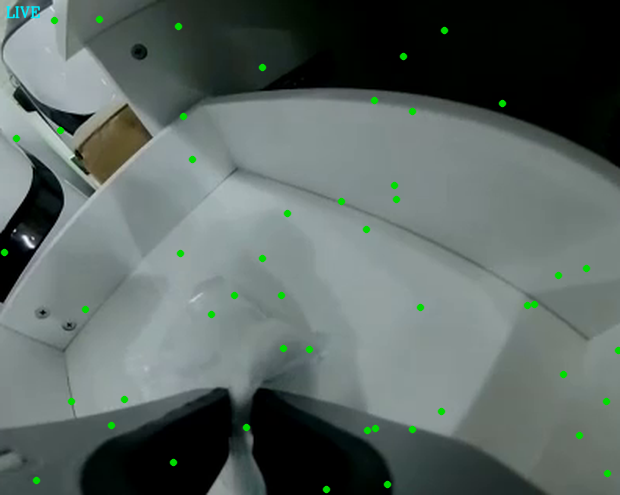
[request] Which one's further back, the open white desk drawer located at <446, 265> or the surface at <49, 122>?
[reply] The surface at <49, 122>
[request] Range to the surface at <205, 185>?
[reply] 9.4 in
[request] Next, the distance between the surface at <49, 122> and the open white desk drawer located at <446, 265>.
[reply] 36.4 in
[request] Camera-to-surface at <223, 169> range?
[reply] 9.7 in
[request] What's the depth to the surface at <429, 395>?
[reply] 4.4 in
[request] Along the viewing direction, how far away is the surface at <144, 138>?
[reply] 10.6 in
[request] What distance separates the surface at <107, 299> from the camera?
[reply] 7.2 in
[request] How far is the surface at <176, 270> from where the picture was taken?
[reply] 7.4 in
